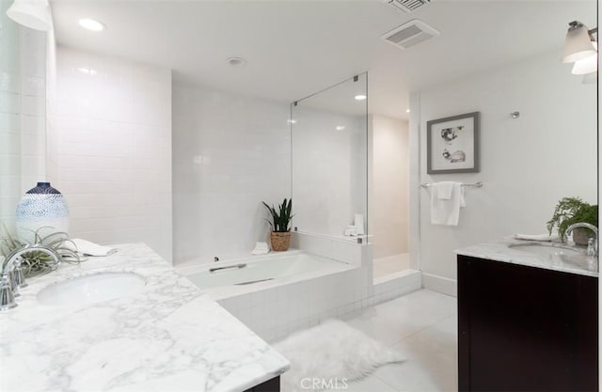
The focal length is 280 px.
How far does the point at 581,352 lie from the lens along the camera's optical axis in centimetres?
113

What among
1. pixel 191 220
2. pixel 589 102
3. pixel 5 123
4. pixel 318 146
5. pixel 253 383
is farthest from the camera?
pixel 318 146

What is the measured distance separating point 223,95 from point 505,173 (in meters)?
3.06

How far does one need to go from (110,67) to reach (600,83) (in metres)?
3.09

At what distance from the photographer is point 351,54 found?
241 cm

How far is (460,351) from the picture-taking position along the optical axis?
1481mm

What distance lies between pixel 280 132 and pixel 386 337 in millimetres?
2685

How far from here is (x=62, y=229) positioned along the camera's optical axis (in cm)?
129

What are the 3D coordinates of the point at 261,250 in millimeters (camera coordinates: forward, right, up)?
(3322, -456, -638)

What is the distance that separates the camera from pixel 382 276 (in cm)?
322

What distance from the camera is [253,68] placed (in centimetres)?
268

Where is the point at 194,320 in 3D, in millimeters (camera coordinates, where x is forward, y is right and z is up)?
(708, -266, -309)

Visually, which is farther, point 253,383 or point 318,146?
point 318,146

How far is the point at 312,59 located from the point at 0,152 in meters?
2.15

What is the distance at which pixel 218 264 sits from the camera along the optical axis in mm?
2855

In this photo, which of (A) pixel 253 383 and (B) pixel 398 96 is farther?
(B) pixel 398 96

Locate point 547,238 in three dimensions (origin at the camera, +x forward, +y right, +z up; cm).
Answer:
(171, 149, -25)

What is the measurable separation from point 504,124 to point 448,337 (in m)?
1.98

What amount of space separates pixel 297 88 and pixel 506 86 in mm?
2044

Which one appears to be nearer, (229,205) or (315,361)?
(315,361)

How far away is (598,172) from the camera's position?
39.5 inches

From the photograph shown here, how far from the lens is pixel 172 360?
0.54 m

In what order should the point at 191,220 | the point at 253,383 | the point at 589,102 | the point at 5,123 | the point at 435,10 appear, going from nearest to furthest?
1. the point at 253,383
2. the point at 5,123
3. the point at 435,10
4. the point at 589,102
5. the point at 191,220
